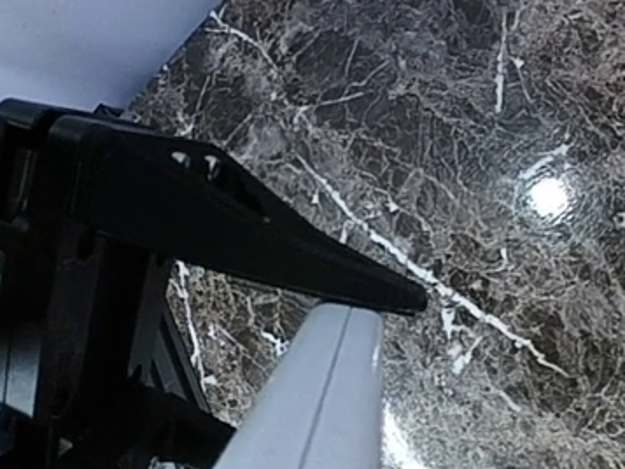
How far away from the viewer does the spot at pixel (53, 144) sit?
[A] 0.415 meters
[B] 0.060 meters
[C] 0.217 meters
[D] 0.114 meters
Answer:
[D]
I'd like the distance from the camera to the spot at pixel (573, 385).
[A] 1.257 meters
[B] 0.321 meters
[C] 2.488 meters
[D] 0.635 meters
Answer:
[B]
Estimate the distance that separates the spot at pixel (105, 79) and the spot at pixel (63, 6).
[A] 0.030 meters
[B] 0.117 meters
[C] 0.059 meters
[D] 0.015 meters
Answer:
[B]
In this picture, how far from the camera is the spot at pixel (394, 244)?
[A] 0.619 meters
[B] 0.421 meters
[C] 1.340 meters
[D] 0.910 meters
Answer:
[B]
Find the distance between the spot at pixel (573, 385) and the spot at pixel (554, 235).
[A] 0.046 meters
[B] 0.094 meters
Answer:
[B]
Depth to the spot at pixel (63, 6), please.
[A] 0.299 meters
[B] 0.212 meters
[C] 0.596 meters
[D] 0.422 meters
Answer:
[C]
